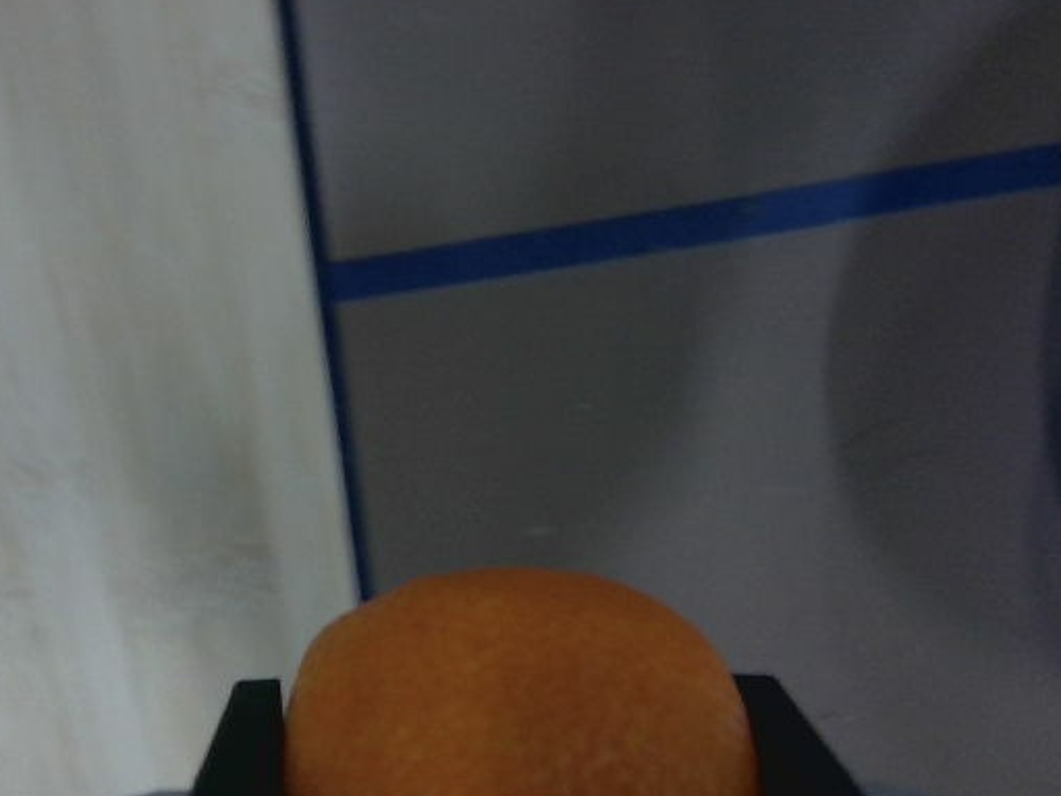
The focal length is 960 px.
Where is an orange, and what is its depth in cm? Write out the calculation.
Position in the image: (493, 718)
Edge pixels: (287, 721), (746, 721)
Size in the image = 746 − 287 = 459 px
Actual size ≈ 6.6 cm
Depth = focal length × actual size ÷ size in the image = 960 × 6.6 ÷ 459 = 13.8 cm
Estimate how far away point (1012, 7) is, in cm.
21.1
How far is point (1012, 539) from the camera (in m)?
0.255
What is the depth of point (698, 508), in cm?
24.7
